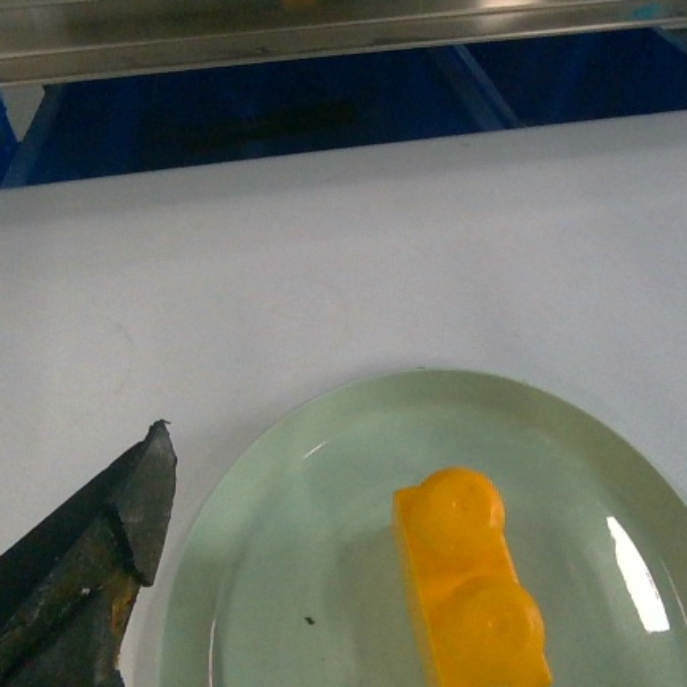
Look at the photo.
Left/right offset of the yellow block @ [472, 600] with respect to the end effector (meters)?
Right 0.018 m

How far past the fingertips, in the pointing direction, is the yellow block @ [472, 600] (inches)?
Roughly 1.2 in

